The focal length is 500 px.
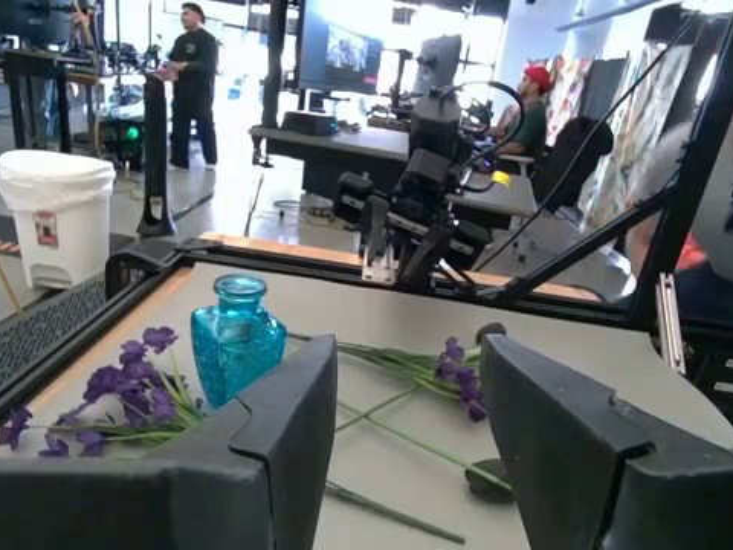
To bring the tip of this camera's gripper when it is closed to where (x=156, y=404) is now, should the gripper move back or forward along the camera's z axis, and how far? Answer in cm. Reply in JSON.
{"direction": "forward", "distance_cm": 30.3}

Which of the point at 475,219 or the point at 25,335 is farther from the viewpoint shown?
the point at 475,219

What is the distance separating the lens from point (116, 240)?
10.012 feet

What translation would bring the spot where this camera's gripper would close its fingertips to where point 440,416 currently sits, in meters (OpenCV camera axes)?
(0.065, 0.124, 0.392)

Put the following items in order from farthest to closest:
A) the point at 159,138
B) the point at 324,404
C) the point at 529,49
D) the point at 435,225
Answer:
the point at 529,49
the point at 159,138
the point at 435,225
the point at 324,404

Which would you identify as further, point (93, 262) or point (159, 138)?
point (159, 138)

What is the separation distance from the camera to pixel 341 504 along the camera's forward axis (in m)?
0.380

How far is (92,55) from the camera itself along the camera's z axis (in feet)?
12.442

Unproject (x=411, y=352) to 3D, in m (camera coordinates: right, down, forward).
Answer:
(0.055, 0.095, 0.607)

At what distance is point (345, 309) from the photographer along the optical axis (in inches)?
27.07

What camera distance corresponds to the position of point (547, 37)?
177.81 inches

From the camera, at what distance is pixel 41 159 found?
2.255m

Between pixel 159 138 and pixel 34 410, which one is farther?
pixel 159 138

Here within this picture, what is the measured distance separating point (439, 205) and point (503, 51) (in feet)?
14.855

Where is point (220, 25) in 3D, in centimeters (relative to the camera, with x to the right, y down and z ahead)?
(-126.9, -217.3, 430.0)

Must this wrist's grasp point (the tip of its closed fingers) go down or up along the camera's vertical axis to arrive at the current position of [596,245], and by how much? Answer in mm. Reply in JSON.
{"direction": "up", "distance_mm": 64}

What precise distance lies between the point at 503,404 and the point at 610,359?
0.654 metres

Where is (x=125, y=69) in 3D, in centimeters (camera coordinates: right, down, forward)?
(-211.3, -180.4, 433.0)

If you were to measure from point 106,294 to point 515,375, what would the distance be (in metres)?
0.734

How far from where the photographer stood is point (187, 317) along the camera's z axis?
617mm

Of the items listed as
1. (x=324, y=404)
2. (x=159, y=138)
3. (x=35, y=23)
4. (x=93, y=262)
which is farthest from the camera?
(x=35, y=23)

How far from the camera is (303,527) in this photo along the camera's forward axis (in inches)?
2.93

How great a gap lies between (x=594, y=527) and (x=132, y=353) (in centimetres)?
47.5

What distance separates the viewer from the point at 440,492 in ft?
1.335

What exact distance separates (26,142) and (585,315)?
4.232 meters

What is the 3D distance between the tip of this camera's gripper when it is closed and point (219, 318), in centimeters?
34.5

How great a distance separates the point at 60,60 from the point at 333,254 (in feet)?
12.370
